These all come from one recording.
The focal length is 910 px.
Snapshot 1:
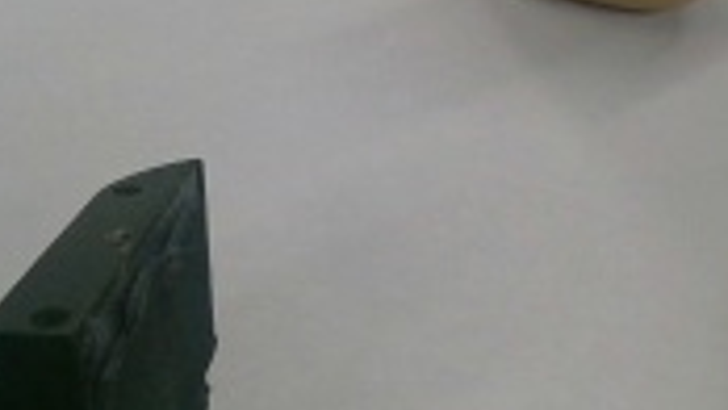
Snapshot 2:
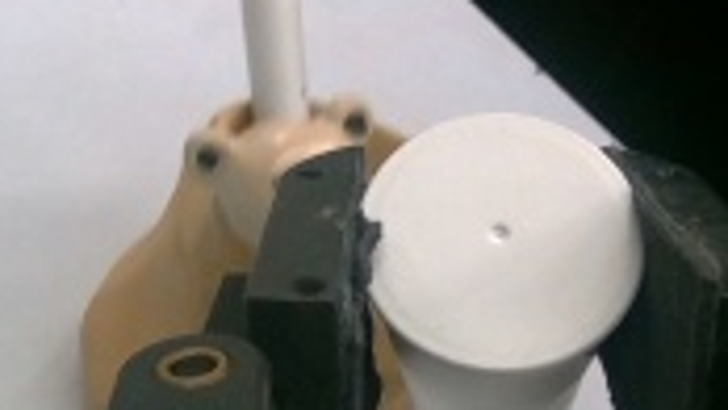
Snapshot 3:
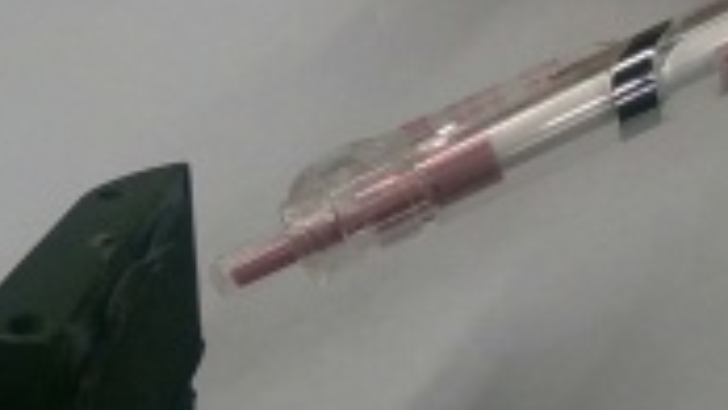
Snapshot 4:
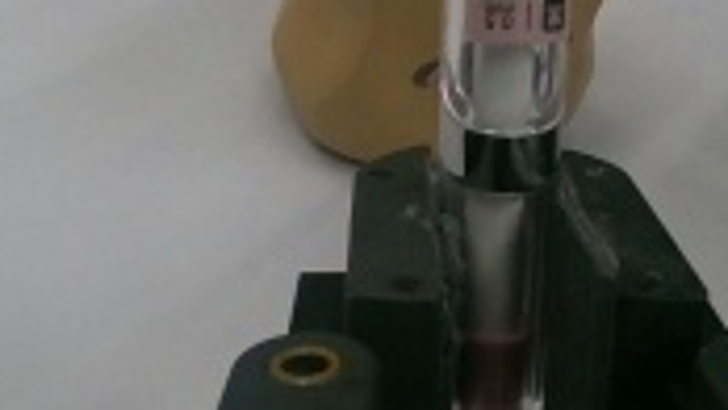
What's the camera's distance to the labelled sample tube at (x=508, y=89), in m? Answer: I'd estimate 0.086 meters.
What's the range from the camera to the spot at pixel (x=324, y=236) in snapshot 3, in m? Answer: 0.117 meters, roughly.
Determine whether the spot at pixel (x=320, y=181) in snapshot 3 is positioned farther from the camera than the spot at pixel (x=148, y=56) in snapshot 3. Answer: No.
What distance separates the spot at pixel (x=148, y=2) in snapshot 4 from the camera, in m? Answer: It's roughly 0.282 meters from the lens.
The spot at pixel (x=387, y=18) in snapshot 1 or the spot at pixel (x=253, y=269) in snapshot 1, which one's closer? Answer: The spot at pixel (x=253, y=269) in snapshot 1.
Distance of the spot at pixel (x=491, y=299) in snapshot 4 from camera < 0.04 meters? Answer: No.
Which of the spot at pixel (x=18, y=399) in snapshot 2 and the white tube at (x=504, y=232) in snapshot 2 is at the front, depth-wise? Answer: It's the white tube at (x=504, y=232) in snapshot 2.
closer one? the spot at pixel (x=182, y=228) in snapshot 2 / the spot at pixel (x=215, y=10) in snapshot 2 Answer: The spot at pixel (x=182, y=228) in snapshot 2, by the look of it.
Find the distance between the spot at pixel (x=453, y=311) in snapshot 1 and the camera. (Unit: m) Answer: I'd say 0.176 meters.
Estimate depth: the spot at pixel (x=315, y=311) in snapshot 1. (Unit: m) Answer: Around 0.166 meters.
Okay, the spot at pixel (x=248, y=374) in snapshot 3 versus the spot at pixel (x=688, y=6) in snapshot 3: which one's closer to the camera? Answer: The spot at pixel (x=248, y=374) in snapshot 3 is closer to the camera.
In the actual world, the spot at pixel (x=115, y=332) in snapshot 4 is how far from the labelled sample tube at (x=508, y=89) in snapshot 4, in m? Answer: The distance is about 0.129 meters.
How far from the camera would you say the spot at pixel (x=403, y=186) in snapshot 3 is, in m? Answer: It's roughly 0.117 meters from the lens.
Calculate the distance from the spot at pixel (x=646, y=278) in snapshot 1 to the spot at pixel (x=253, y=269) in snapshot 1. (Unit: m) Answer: About 0.087 meters apart.
